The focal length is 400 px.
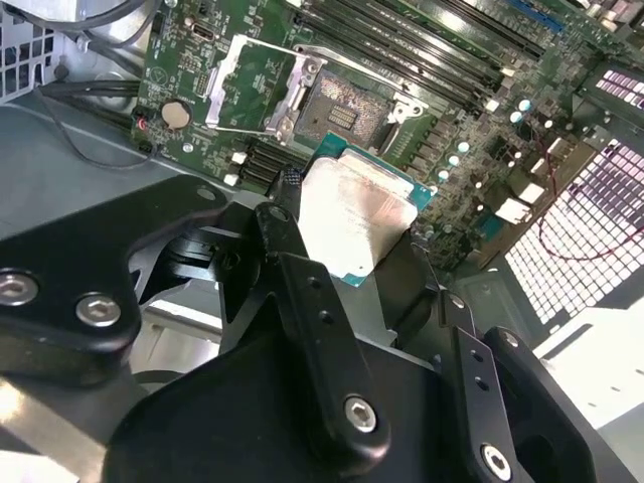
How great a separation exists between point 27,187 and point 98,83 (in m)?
0.104

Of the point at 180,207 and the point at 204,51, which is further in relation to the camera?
the point at 204,51

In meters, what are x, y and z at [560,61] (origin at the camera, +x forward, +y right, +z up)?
(0.270, 0.165, 0.122)

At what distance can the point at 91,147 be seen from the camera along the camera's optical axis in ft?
0.955

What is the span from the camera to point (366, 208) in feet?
0.468

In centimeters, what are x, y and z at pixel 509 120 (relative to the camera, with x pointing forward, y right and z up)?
(29.5, 14.1, 8.9)

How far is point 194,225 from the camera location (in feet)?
0.314

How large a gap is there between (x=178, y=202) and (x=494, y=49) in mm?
257

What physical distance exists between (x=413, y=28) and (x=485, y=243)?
186 mm

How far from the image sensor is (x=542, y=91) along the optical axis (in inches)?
11.10

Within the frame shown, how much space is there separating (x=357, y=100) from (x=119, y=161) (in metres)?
0.181

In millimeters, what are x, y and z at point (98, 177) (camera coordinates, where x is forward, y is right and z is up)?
(270, -151, 42)

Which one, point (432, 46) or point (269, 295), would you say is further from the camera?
point (432, 46)

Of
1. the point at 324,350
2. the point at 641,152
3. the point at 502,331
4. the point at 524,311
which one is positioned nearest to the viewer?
the point at 324,350

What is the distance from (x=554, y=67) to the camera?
0.896 feet

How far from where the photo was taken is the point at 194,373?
6.4 cm

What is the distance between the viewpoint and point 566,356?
240 millimetres

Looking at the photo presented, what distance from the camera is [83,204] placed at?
0.799ft

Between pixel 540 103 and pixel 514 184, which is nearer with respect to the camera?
pixel 540 103

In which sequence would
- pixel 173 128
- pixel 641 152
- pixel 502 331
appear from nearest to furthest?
pixel 502 331 → pixel 641 152 → pixel 173 128

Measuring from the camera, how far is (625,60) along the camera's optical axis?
23.4 cm

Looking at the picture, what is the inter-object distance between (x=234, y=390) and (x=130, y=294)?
0.023 metres
